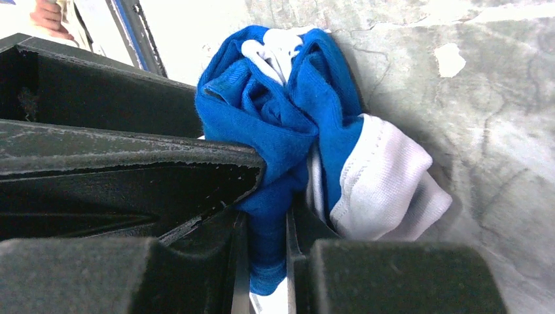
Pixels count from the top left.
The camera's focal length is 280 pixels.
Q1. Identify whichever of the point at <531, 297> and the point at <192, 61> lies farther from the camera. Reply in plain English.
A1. Farther: the point at <192, 61>

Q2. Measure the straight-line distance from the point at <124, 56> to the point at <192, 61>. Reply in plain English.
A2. Roughly 25.3 cm.

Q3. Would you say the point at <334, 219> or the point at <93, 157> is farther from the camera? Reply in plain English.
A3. That's the point at <334, 219>.

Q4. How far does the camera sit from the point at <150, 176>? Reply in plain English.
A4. 7.6 cm.

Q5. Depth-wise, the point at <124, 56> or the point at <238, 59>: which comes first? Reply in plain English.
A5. The point at <238, 59> is closer.

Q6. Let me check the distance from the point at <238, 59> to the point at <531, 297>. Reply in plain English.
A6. Somewhere around 11.3 cm.

